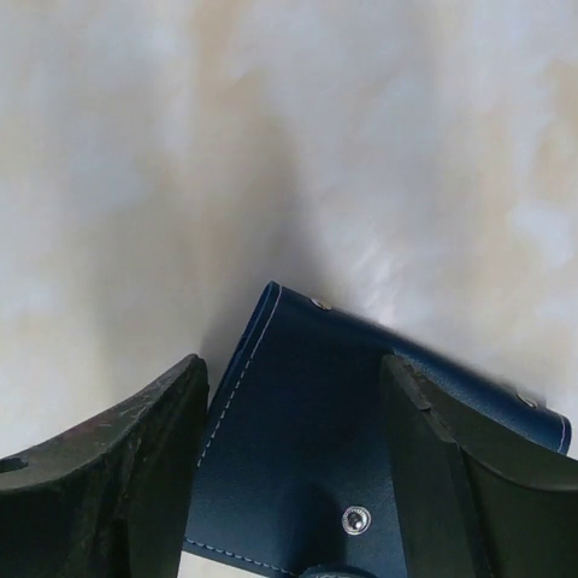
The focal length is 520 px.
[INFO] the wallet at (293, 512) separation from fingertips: 4.1 centimetres.
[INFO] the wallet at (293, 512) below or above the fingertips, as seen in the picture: Below.
